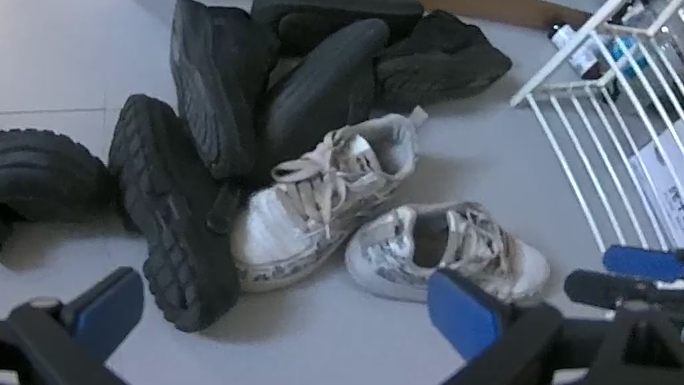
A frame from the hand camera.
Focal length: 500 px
To put a marker next to the plain white sneaker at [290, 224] on the side nearest the chunky black shoe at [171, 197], should it go on the right or left of the plain white sneaker in the photo? Answer: left
Hauling the chunky black shoe over to the plain white sneaker, which side of the chunky black shoe is the trailing side, left or right? Answer: left
